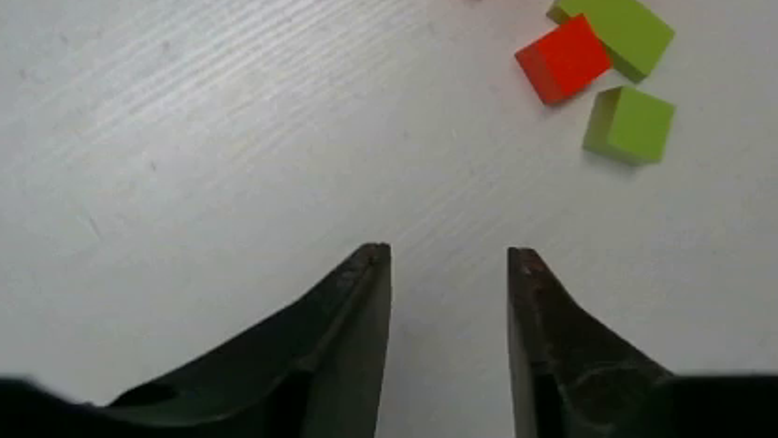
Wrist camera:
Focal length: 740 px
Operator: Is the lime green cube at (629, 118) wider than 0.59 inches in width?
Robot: Yes
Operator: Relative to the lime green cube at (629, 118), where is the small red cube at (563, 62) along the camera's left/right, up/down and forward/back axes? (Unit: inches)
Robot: left by 1.1; up by 0.8; back by 0.3
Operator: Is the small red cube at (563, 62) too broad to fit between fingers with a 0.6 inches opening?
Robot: Yes
